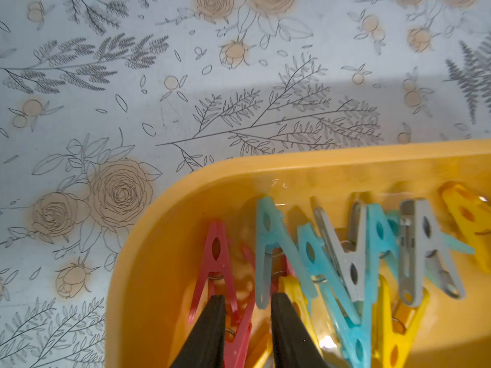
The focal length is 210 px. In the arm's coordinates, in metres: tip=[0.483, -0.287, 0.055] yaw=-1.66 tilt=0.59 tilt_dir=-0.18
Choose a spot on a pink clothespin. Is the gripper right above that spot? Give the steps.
Pink clothespin: pixel (234, 348)
Going straight down, the gripper lands at: (240, 279)
Gap right in the picture ≈ -0.004 m
Gap up in the picture ≈ -0.031 m
Picture right, in the arm's axes = (cos(yaw), sin(yaw)) = (cos(-1.66), sin(-1.66)) = (-0.089, -0.996)
Picture up, in the arm's axes = (-sin(yaw), cos(yaw)) = (0.996, -0.089)
Move = gap right · picture right + gap up · picture up = -0.004 · (-0.089, -0.996) + (-0.031) · (0.996, -0.089) = (-0.031, 0.007) m
New position = tip + move = (0.483, -0.287) + (-0.031, 0.007) = (0.452, -0.280) m
Distance to move = √((-0.031)² + 0.007²) = 0.032 m
Lined up (within 0.02 m)? 0.032 ≥ 0.02, so no
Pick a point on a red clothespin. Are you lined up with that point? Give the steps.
Red clothespin: pixel (214, 265)
Going straight down, the gripper lands at: (240, 279)
Gap right in the picture ≈ -0.016 m
Gap up in the picture ≈ 0.010 m
Picture right, in the arm's axes = (cos(yaw), sin(yaw)) = (cos(-1.66), sin(-1.66)) = (-0.089, -0.996)
Picture up, in the arm's axes = (-sin(yaw), cos(yaw)) = (0.996, -0.089)
Move = gap right · picture right + gap up · picture up = -0.016 · (-0.089, -0.996) + 0.010 · (0.996, -0.089) = (0.011, 0.015) m
New position = tip + move = (0.483, -0.287) + (0.011, 0.015) = (0.494, -0.272) m
Distance to move = √(0.011² + 0.015²) = 0.019 m
Lined up (within 0.02 m)? 0.019 < 0.02, so yes
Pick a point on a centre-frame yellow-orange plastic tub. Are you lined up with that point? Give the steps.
Centre-frame yellow-orange plastic tub: pixel (476, 331)
Going straight down, the gripper lands at: (240, 279)
Gap right in the picture ≈ 0.146 m
Gap up in the picture ≈ -0.032 m
Picture right, in the arm's axes = (cos(yaw), sin(yaw)) = (cos(-1.66), sin(-1.66)) = (-0.089, -0.996)
Picture up, in the arm's axes = (-sin(yaw), cos(yaw)) = (0.996, -0.089)
Move = gap right · picture right + gap up · picture up = 0.146 · (-0.089, -0.996) + (-0.032) · (0.996, -0.089) = (-0.045, -0.143) m
New position = tip + move = (0.483, -0.287) + (-0.045, -0.143) = (0.438, -0.430) m
Distance to move = √((-0.045)² + (-0.143)²) = 0.150 m
Lined up (within 0.02 m)? 0.150 ≥ 0.02, so no
